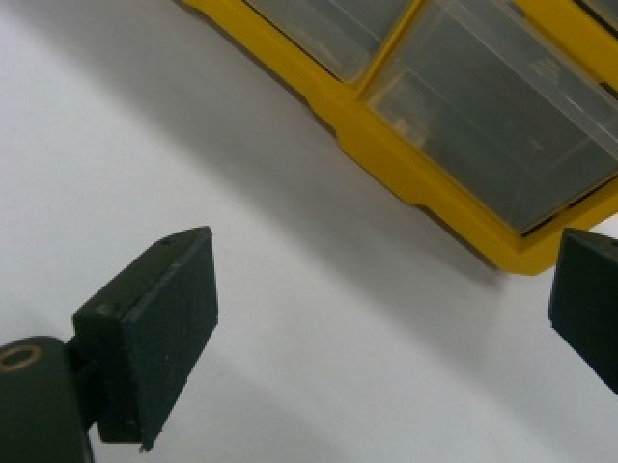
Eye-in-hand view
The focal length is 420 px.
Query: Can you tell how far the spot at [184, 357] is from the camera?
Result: 83 millimetres
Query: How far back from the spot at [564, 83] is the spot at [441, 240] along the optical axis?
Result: 74 millimetres
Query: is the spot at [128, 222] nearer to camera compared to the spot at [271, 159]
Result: yes
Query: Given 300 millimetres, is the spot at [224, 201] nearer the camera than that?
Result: yes
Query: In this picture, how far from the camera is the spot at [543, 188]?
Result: 196 millimetres
